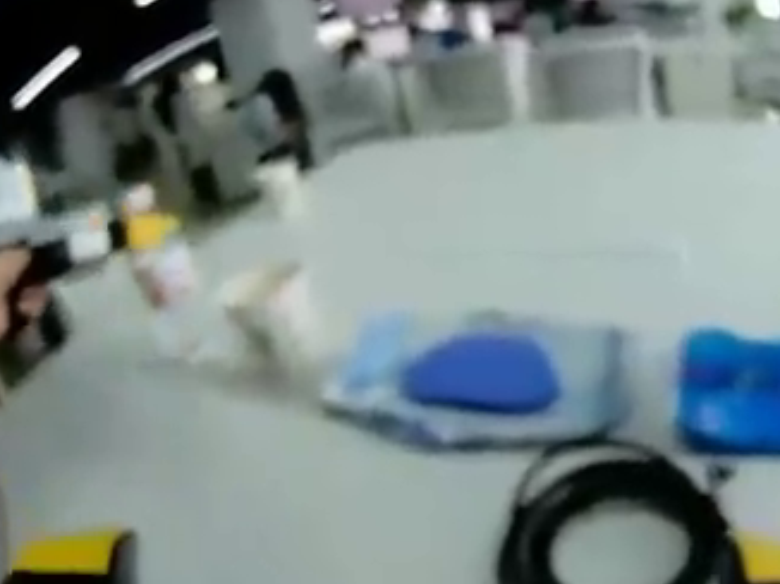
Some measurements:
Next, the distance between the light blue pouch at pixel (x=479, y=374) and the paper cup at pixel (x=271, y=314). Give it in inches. approx. 6.3in
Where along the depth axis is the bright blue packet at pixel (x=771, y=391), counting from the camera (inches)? approx. 9.9in
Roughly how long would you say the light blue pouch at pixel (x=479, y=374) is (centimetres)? approx. 20.4cm
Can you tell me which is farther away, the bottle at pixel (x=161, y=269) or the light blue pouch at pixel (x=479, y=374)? the bottle
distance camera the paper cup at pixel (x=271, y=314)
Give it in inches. approx. 14.7in
